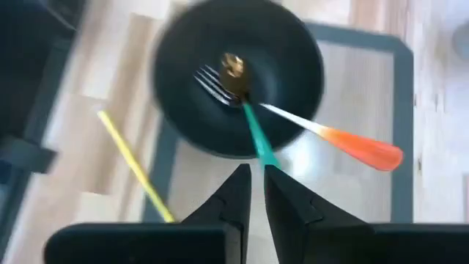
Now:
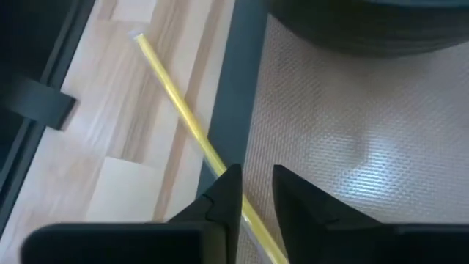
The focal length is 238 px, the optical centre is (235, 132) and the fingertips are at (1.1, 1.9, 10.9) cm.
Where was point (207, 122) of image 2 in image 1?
[147, 172]
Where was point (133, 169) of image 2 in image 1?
[102, 198]
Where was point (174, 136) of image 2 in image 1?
[127, 179]
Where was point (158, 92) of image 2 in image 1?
[116, 148]
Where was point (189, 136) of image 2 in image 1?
[136, 179]
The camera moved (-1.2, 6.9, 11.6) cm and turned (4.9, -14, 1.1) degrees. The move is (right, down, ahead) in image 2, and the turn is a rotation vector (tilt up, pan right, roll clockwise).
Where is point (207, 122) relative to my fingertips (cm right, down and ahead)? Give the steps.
In image 1: (147, 172)
Lens distortion: small
With the camera's turn undone = (147, 172) rotated by (-4.9, 14, -1.1) degrees = (209, 192)
Disparity in y = 192 - 122 = 70 px
Pixels from centre = 192 - 132 = 60 px
Depth = (focal length · move down - pixels from centre · move ahead) / disparity = (238 · 6.9 - 60 · 11.6) / 70 = (1642.2 - 696) / 70 = 946.2 / 70 = 13.5 cm
Right of the camera = (x - centre x) · depth / focal length = (207 - 235) · 13.5 / 238 = -1.6 cm
Down from the camera = (y - centre y) · depth / focal length = (122 - 132) · 13.5 / 238 = -0.6 cm
From the fingertips = (right, down, depth) - fingertips = (-1.6, -0.6, 13.5) - (1.1, 1.9, 10.9) = (-2.7, -2.5, 2.6) cm
Would the fingertips close on that exact spot? no
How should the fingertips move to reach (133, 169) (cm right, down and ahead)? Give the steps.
In image 1: (102, 198)
Lens distortion: small
With the camera's turn undone = (102, 198) rotated by (-4.9, 14, -1.1) degrees = (169, 215)
Disparity in y = 215 - 169 = 46 px
Pixels from centre = 215 - 132 = 83 px
Depth = (focal length · move down - pixels from centre · move ahead) / disparity = (238 · 6.9 - 83 · 11.6) / 46 = (1642.2 - 962.8) / 46 = 679.4 / 46 = 14.8 cm
Right of the camera = (x - centre x) · depth / focal length = (133 - 235) · 14.8 / 238 = -6.3 cm
Down from the camera = (y - centre y) · depth / focal length = (169 - 132) · 14.8 / 238 = 2.3 cm
From the fingertips = (right, down, depth) - fingertips = (-6.3, 2.3, 14.8) - (1.1, 1.9, 10.9) = (-7.4, 0.4, 3.9) cm
Would the fingertips close on that exact spot? no
